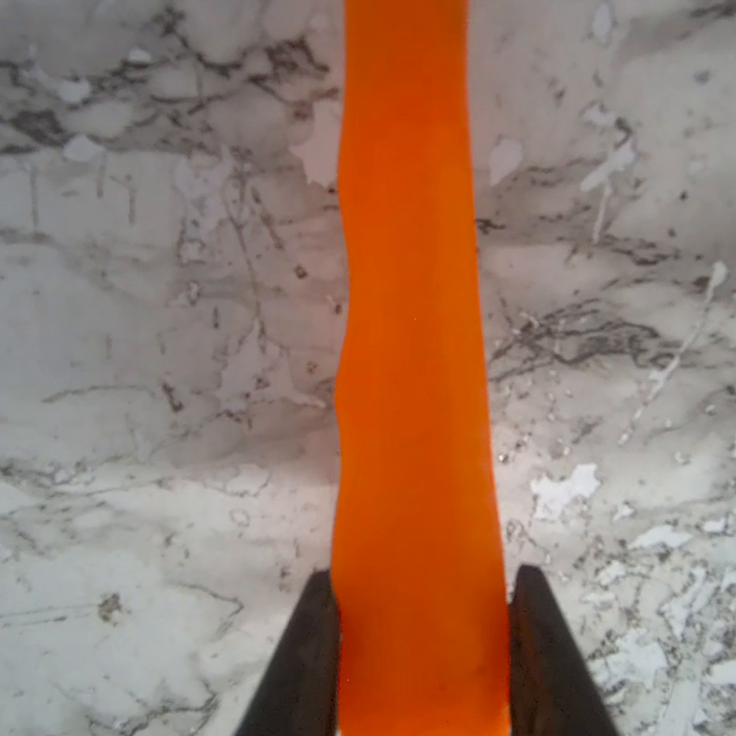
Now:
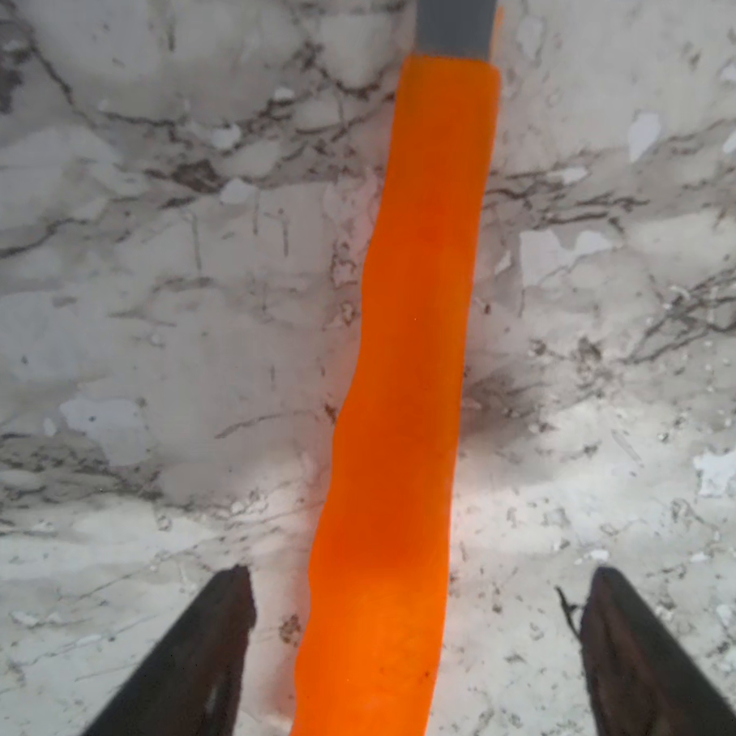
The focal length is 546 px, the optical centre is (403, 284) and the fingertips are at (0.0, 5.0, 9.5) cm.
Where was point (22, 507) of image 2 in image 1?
out of view
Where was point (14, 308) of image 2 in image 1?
out of view
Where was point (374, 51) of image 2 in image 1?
[239, 29]
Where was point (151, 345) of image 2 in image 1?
out of view
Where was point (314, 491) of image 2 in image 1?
[145, 469]
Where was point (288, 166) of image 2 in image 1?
[140, 132]
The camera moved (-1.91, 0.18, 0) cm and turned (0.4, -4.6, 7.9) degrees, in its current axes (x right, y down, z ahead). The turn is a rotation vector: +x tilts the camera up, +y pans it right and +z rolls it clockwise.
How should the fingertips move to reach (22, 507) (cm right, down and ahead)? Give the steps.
Same point in image 1: out of view, so can't triangulate
Depth by eye ≈ 10.9 cm
Right of the camera ≈ -7.6 cm
Down from the camera ≈ 4.2 cm
Offset = (right, down, depth) − fingertips = (-7.6, 4.2, 10.9) − (0.0, 5.0, 9.5) = (-7.6, -0.8, 1.4) cm
Between the fingers? no
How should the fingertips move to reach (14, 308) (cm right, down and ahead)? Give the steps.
Same point in image 1: out of view, so can't triangulate
Depth by eye ≈ 9.7 cm
Right of the camera = (x − centre x) × depth ÷ focal length = (14 − 403) × 9.7 ÷ 546 = -6.9 cm
Down from the camera = (y − centre y) × depth ÷ focal length = (308 − 284) × 9.7 ÷ 546 = 0.4 cm
Offset = (right, down, depth) − fingertips = (-6.9, 0.4, 9.7) − (0.0, 5.0, 9.5) = (-6.9, -4.6, 0.2) cm
Between the fingers? no
